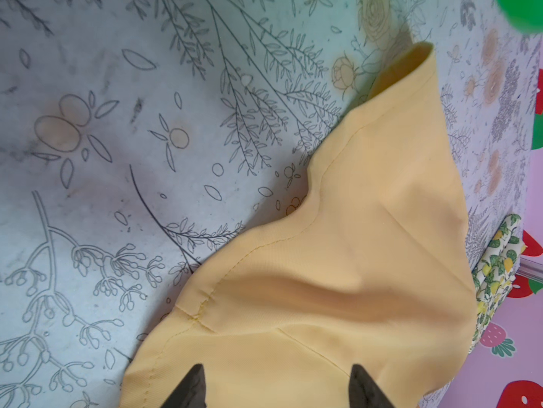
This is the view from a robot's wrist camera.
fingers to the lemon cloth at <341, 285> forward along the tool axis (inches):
3.5
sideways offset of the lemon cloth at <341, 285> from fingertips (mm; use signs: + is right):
45
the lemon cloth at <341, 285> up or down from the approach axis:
down
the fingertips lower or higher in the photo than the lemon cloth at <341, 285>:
lower
